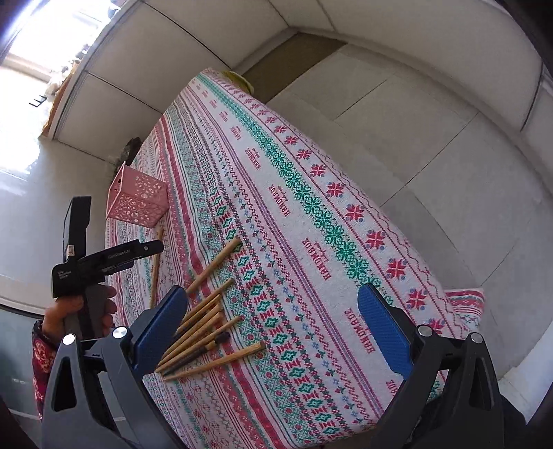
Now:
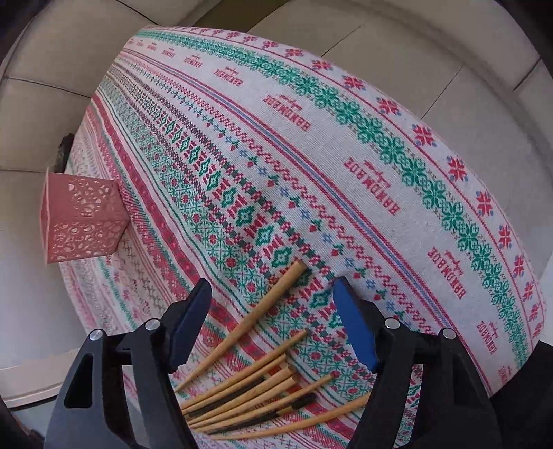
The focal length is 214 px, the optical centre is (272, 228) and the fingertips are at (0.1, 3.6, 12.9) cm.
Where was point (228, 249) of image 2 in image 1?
[210, 227]
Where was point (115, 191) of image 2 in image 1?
[164, 189]
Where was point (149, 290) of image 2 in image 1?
[166, 252]
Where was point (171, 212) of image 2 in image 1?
[191, 206]
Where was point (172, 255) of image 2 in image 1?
[186, 230]
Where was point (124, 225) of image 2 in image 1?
[164, 210]
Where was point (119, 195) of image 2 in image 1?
[166, 192]
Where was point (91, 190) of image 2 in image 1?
[149, 183]
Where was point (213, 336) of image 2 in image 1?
[189, 280]
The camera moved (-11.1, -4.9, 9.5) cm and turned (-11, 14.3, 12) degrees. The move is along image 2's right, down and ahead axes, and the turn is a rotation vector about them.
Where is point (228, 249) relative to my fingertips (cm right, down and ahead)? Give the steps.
Same point in image 1: (210, 227)
Lens distortion: small
Without the rotation = (210, 227) rotated by (11, -14.3, -12) degrees = (142, 204)
Disparity in x = 142 - 228 = -86 px
Pixels from centre = 142 - 272 = -130 px
Depth = (focal length × move right - pixels from centre × move ahead) / disparity = (214 × (-11.1) - (-130) × 9.5) / (-86) = (-2375.4 - (-1235)) / (-86) = -1140.4 / (-86) = 13.3 cm
Right of the camera = (x - centre x) × depth / focal length = (228 - 272) × 13.3 / 214 = -2.7 cm
Down from the camera = (y - centre y) × depth / focal length = (249 - 228) × 13.3 / 214 = 1.3 cm
Offset = (right, down, depth) - fingertips = (-2.7, 1.3, 13.3) - (0.1, 3.6, 12.9) = (-2.8, -2.3, 0.4) cm
Between the fingers? no
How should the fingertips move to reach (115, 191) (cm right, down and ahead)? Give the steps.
Same point in image 1: (164, 189)
Lens distortion: too large to triangulate
Depth ≈ 17.0 cm
Right of the camera ≈ -15.9 cm
Down from the camera ≈ -3.7 cm
Offset = (right, down, depth) - fingertips = (-15.9, -3.7, 17.0) - (0.1, 3.6, 12.9) = (-16.0, -7.3, 4.1) cm
Between the fingers? no
